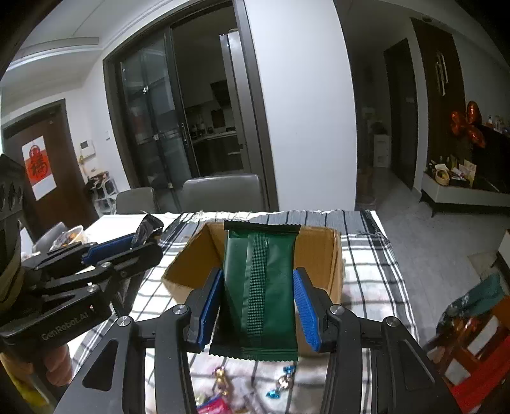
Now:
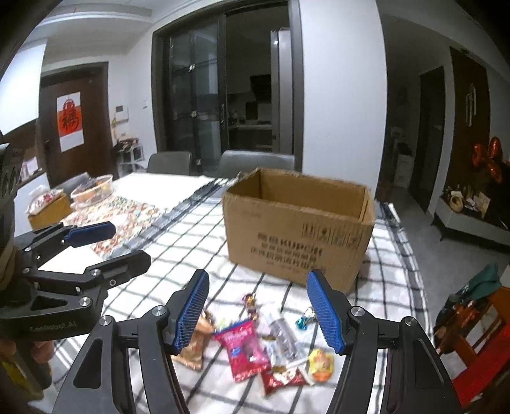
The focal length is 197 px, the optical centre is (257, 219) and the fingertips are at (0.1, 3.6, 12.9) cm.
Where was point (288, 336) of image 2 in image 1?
[261, 407]
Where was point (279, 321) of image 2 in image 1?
[250, 394]
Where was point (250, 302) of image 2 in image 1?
[220, 375]
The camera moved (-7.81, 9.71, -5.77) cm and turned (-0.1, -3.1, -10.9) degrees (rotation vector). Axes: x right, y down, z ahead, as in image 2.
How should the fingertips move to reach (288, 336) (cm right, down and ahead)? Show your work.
Match in image 1: (261, 407)
Lens distortion: too large to triangulate
Depth by eye ≈ 23.2 cm
Right of the camera ≈ 4.2 cm
Down from the camera ≈ 16.0 cm
From the fingertips = (right, down, depth) − fingertips = (4.2, 16.0, 23.2) − (0.1, 3.6, 12.9) = (4.1, 12.4, 10.3) cm
Between the fingers? no
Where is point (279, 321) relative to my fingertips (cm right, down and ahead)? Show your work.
Match in image 1: (250, 394)
Lens distortion: too large to triangulate
Depth by eye ≈ 25.2 cm
Right of the camera ≈ 3.0 cm
Down from the camera ≈ 14.5 cm
From the fingertips = (right, down, depth) − fingertips = (3.0, 14.5, 25.2) − (0.1, 3.6, 12.9) = (2.9, 10.9, 12.3) cm
Between the fingers? no
